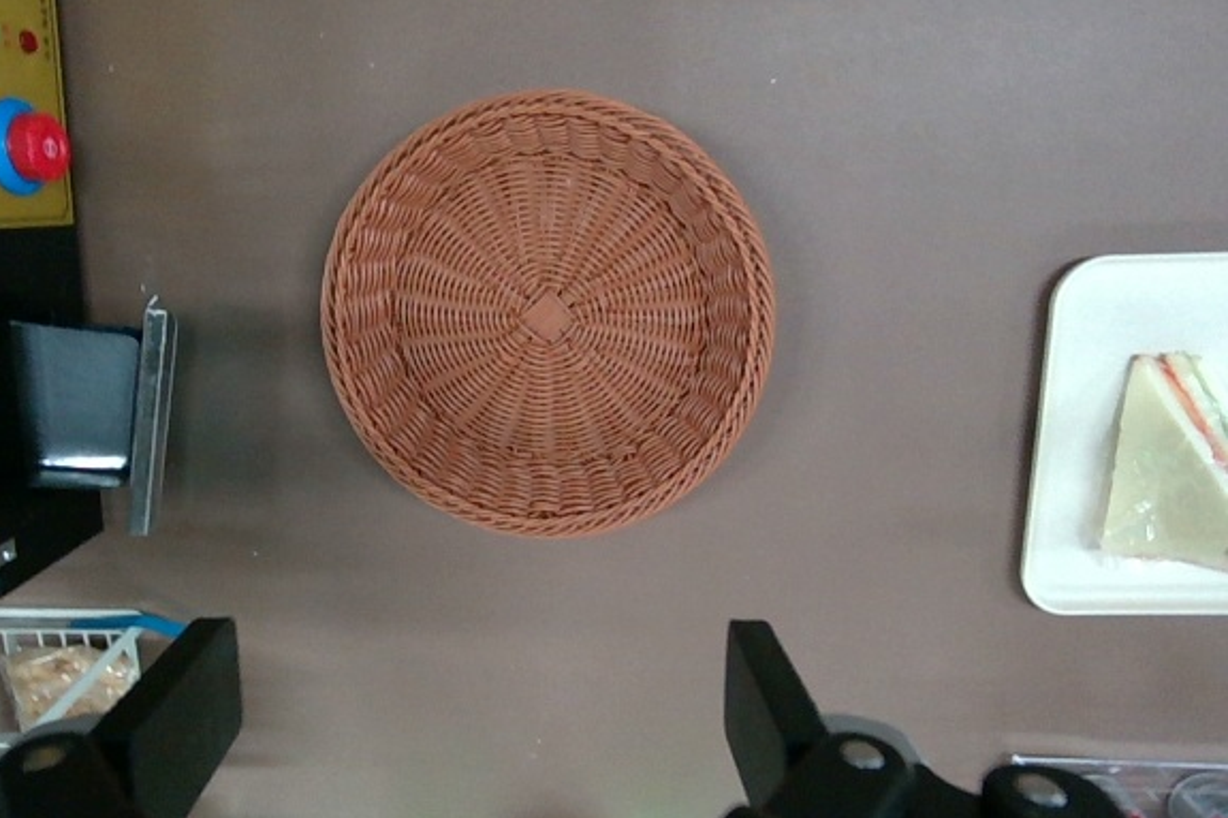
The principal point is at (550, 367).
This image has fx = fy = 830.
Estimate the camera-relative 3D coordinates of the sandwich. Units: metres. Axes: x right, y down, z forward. (0.433, 0.081, 0.576)
